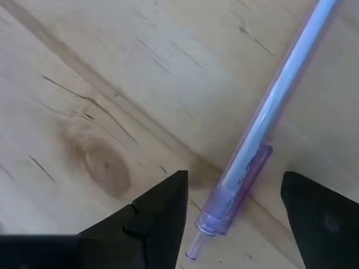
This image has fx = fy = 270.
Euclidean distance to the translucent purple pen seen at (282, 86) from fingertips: 4.3 centimetres
